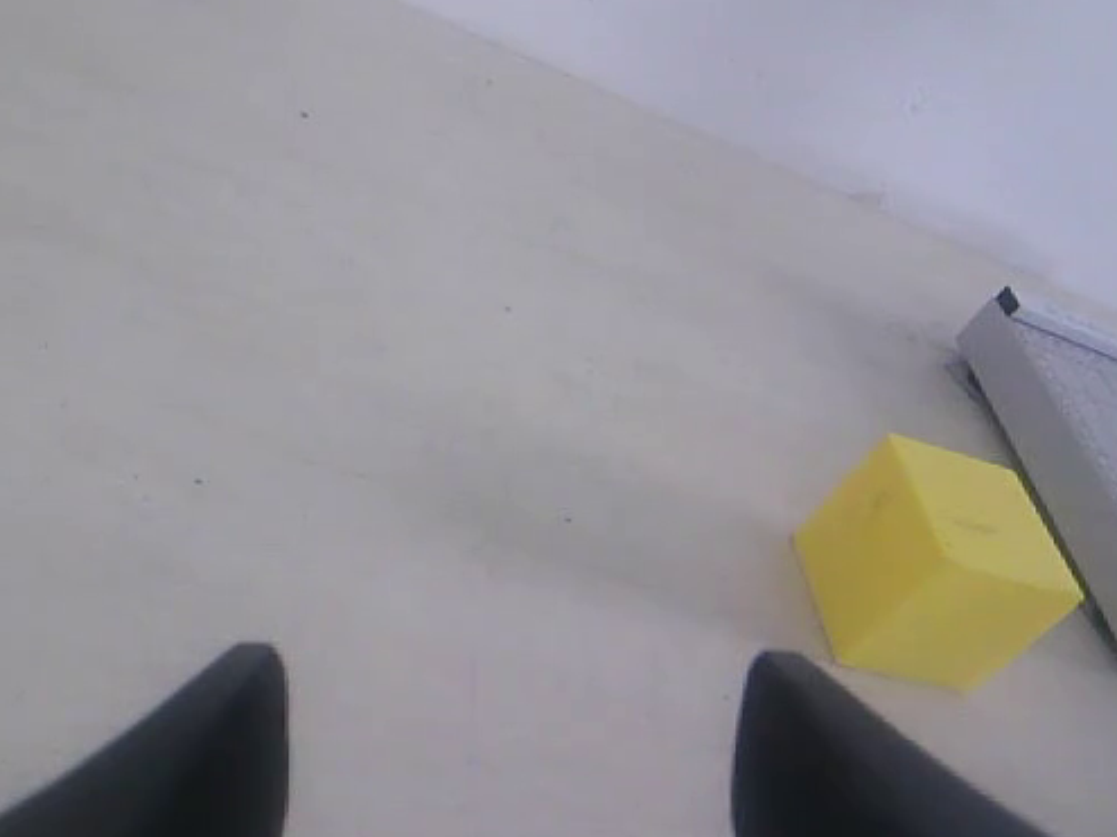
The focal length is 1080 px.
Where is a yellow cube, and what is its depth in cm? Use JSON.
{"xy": [937, 574], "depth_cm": 35.2}
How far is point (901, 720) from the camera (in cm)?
38.3
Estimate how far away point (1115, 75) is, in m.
0.65
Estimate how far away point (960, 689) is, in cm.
40.6
